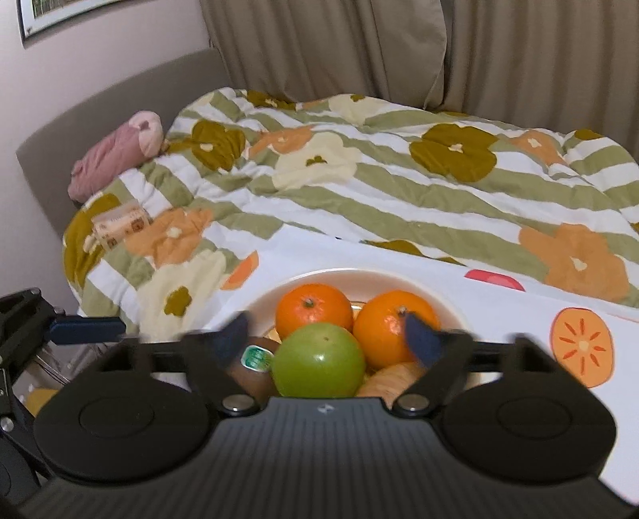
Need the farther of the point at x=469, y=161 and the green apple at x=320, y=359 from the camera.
The point at x=469, y=161
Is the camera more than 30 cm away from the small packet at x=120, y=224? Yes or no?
Yes
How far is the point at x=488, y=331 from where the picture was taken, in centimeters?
Approximately 21.5 cm
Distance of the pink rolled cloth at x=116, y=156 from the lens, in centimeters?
Approximately 75.0 cm
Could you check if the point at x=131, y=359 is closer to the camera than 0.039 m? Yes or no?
No
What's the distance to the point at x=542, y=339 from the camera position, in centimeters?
Approximately 19.7 cm
